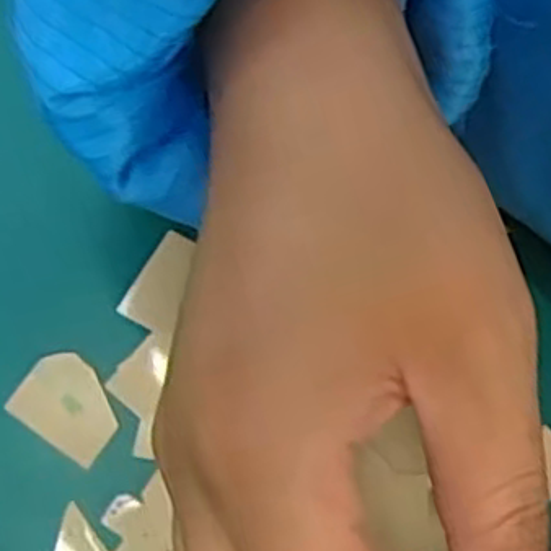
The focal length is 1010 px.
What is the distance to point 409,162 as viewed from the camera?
18.1 centimetres

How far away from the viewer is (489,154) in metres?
0.274

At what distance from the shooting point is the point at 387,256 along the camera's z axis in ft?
0.574

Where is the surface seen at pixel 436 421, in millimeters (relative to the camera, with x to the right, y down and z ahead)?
(29, 26, 184)

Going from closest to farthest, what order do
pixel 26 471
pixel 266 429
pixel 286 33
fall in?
pixel 266 429
pixel 286 33
pixel 26 471

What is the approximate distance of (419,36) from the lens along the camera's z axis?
0.225 metres

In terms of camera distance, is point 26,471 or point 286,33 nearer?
point 286,33

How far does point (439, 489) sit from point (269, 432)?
4.0cm

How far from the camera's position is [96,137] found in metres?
0.214

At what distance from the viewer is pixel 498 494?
0.182 m

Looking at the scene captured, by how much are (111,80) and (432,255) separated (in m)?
0.075

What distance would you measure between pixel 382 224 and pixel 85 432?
139 mm

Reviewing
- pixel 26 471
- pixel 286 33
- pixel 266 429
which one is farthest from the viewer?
pixel 26 471

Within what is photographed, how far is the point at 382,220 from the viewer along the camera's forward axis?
176mm

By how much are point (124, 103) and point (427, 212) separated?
0.071 metres

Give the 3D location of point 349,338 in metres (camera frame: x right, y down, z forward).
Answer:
(0.012, 0.010, 0.170)

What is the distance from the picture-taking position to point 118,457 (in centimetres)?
28.0

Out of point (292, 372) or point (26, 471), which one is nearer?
point (292, 372)

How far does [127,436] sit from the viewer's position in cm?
28.2

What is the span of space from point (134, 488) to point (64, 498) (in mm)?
19

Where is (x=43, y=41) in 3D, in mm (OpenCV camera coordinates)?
(-47, -47, 204)

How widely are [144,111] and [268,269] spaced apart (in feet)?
0.207
